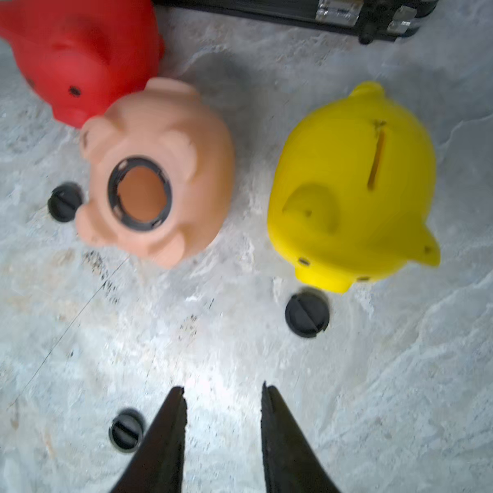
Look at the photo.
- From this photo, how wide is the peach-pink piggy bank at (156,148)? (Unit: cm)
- About 9.3 cm
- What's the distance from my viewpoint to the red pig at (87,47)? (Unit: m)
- About 0.175 m
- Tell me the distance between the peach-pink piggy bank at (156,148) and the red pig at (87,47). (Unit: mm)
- About 78 mm
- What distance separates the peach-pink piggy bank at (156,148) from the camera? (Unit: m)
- About 0.164 m
